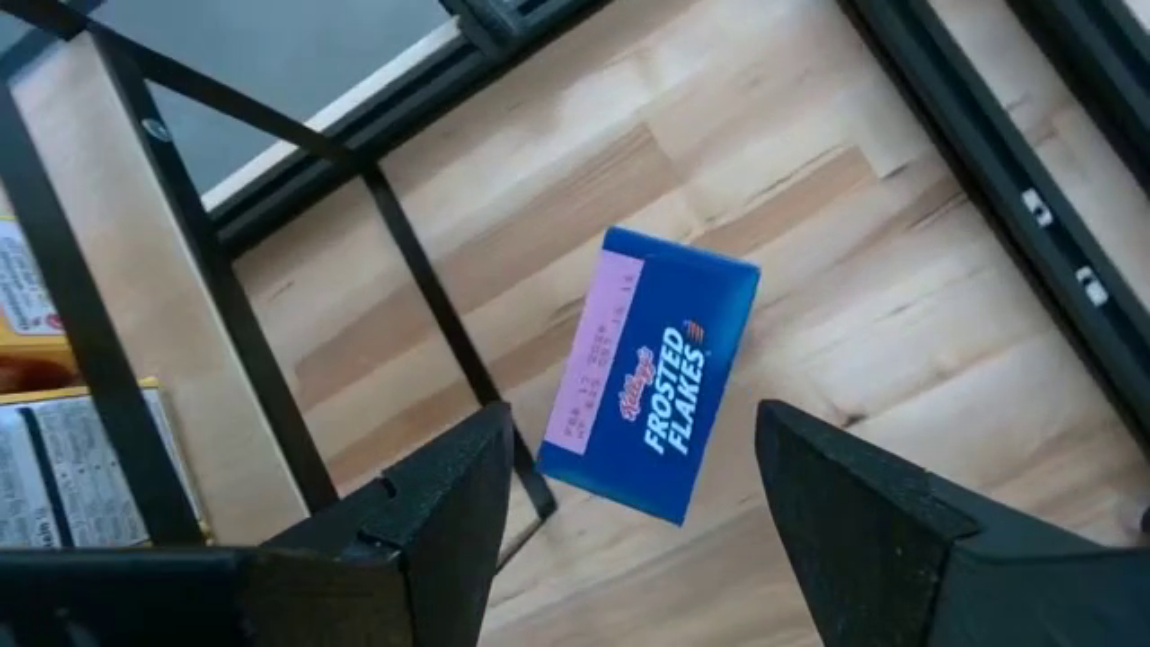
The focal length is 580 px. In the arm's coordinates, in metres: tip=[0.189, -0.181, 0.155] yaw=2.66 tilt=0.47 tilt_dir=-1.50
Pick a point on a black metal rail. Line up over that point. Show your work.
Black metal rail: pixel (1096, 308)
Where the gripper would land: (672, 401)
Error right in the image ≈ 0.152 m
Error up in the image ≈ 0.029 m
Image right, in the arm's axes = (cos(yaw), sin(yaw)) = (cos(2.66), sin(2.66)) = (-0.886, 0.463)
Image up, in the arm's axes = (-sin(yaw), cos(yaw)) = (-0.463, -0.886)
Move = error right * image right + error up * image up = 0.152 * (-0.886, 0.463) + 0.029 * (-0.463, -0.886) = (-0.148, 0.045) m
New position = tip + move = (0.189, -0.181) + (-0.148, 0.045) = (0.041, -0.136) m
Distance to move = sqrt((-0.148)^2 + 0.045^2) = 0.155 m
Lined up already (within 0.02 m)? 0.155 >= 0.02, so no
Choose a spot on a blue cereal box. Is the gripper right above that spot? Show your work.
Blue cereal box: pixel (672, 293)
Where the gripper would land: (672, 401)
Error right in the image ≈ 0.000 m
Error up in the image ≈ 0.028 m
Image right, in the arm's axes = (cos(yaw), sin(yaw)) = (cos(2.66), sin(2.66)) = (-0.886, 0.463)
Image up, in the arm's axes = (-sin(yaw), cos(yaw)) = (-0.463, -0.886)
Move = error right * image right + error up * image up = 0.000 * (-0.886, 0.463) + 0.028 * (-0.463, -0.886) = (-0.013, -0.025) m
New position = tip + move = (0.189, -0.181) + (-0.013, -0.025) = (0.176, -0.206) m
Distance to move = sqrt((-0.013)^2 + (-0.025)^2) = 0.028 m
Lined up (within 0.02 m)? 0.028 >= 0.02, so no
